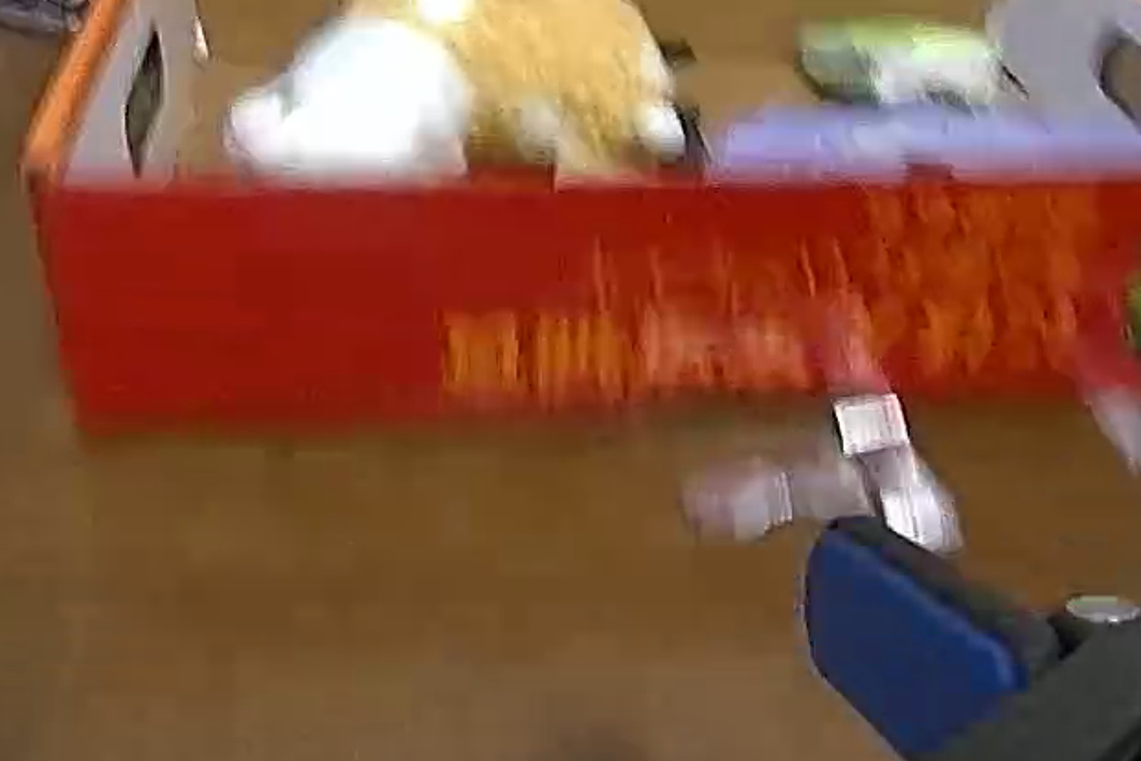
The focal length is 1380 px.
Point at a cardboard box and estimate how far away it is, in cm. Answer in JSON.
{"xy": [214, 296], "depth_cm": 29.9}
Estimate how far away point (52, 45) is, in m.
0.55
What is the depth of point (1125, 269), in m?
0.30
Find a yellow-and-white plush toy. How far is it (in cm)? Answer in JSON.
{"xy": [438, 65], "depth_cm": 39.4}
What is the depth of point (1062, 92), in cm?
45.9
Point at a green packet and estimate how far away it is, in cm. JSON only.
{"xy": [846, 57], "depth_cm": 46.1}
